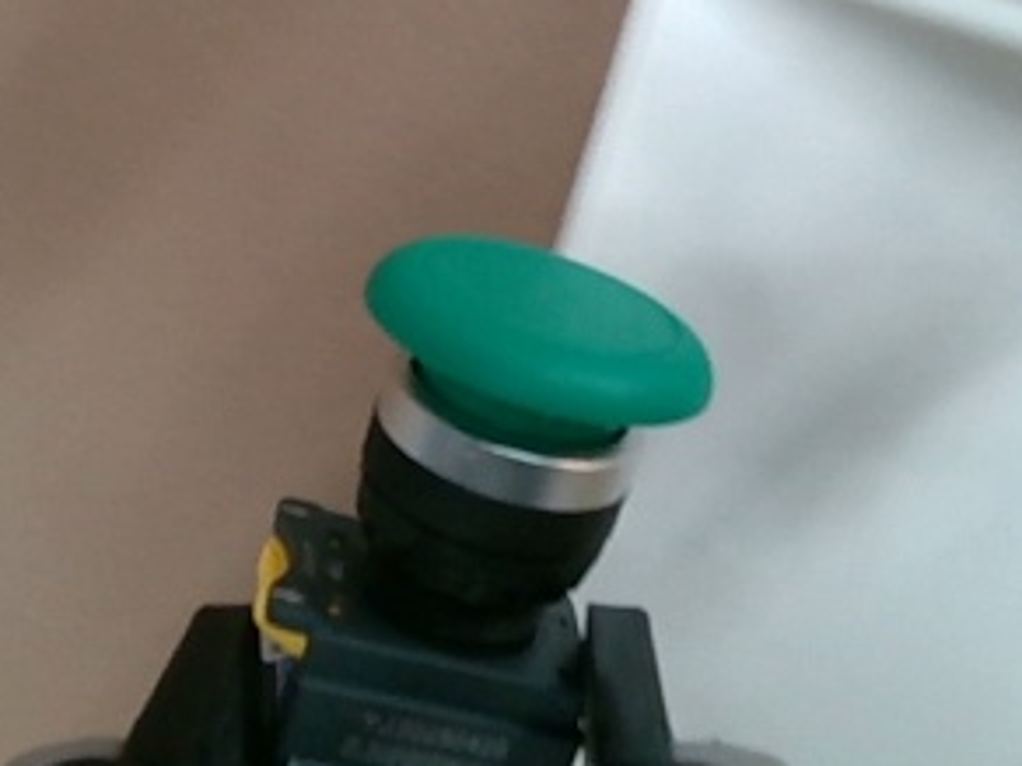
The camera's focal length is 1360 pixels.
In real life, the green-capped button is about 0.04m long.
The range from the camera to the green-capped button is 0.14m.
